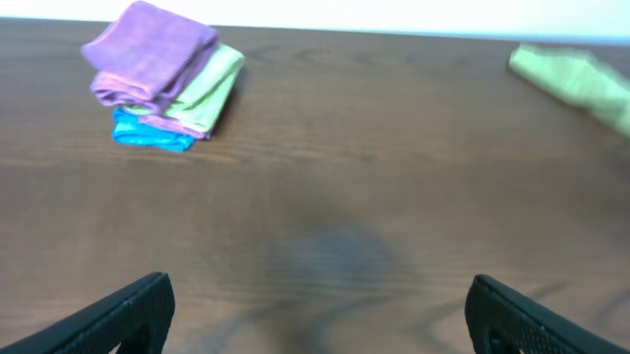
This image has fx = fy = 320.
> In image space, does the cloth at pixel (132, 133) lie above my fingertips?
Yes.
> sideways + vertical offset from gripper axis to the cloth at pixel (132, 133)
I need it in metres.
0.236 metres to the left; 0.055 metres down.
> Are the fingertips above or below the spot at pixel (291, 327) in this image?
Above.
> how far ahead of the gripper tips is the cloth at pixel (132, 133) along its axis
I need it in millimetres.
318 millimetres.
